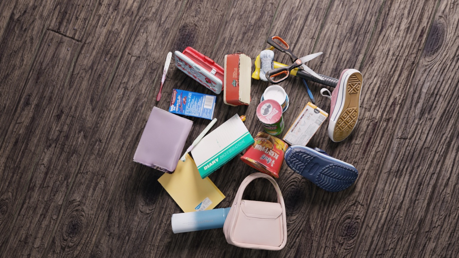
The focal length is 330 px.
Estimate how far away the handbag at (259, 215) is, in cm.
103.6
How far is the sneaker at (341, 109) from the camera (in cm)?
105.3
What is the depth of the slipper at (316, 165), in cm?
105.0
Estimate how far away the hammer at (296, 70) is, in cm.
110.2
